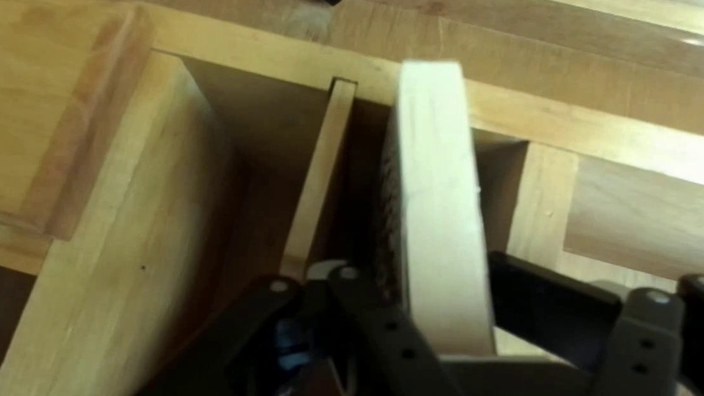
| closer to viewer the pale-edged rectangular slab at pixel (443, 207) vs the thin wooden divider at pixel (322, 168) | The pale-edged rectangular slab |
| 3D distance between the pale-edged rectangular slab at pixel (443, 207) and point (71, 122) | 117 mm |
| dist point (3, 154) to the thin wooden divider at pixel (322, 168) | 99 mm |
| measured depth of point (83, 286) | 149 mm |
